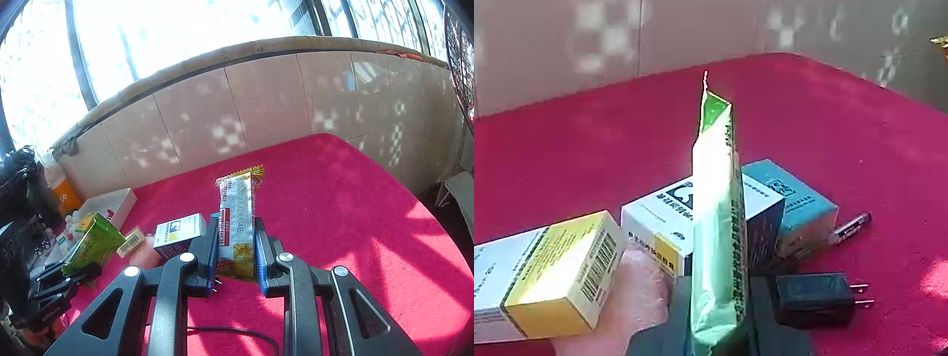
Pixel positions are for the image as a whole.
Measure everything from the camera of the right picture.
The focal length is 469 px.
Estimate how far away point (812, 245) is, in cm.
29.6
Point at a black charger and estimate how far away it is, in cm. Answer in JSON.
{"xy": [813, 299], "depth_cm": 23.8}
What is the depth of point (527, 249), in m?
0.201
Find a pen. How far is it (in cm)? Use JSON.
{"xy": [848, 227], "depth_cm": 31.5}
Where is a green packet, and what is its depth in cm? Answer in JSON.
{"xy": [719, 230], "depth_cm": 10.1}
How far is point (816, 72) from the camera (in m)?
0.611
